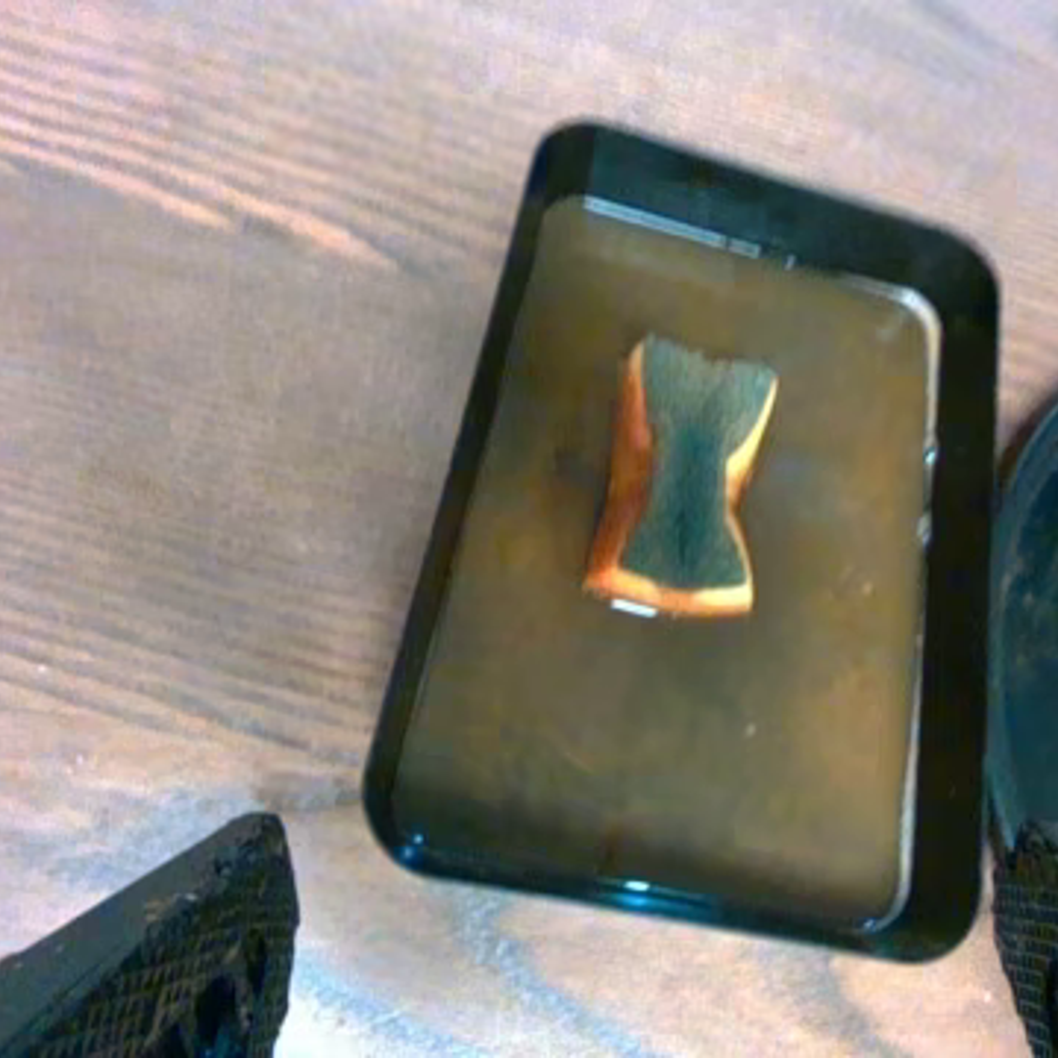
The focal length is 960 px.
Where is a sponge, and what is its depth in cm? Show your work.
Location: (671, 562)
Opposite edges: (665, 614), (709, 359)
Apparent size = √((709 - 665)² + (614 - 359)²) = 259 px
Real size ≈ 9.2 cm
Depth = focal length · real size / apparent size = 960 · 9.2 / 259 = 34.1 cm
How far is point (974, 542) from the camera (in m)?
0.350
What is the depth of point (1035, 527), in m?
0.382
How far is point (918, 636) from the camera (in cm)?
35.6
